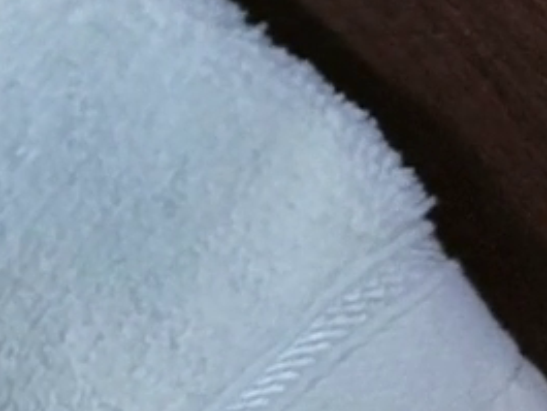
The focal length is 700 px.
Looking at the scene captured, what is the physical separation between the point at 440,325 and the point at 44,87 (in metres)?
0.053

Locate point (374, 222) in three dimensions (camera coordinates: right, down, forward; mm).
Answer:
(11, 2, 77)

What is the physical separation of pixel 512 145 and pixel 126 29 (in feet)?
0.155

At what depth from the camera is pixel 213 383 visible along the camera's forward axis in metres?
0.081

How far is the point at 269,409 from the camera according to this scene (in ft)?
0.258

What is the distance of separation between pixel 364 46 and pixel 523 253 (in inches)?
1.24

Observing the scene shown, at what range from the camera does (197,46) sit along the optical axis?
7.8 cm

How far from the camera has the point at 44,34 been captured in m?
0.078

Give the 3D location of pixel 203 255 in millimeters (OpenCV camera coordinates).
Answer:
(-8, 6, 80)

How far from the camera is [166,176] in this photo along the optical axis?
7.9 centimetres

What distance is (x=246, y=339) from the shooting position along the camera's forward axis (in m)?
0.080

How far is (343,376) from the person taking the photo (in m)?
0.076

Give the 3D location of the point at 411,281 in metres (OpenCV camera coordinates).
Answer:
(0.015, 0.008, 0.076)

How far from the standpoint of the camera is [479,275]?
0.084 metres

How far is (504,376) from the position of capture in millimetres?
76

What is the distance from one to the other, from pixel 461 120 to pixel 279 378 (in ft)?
0.121
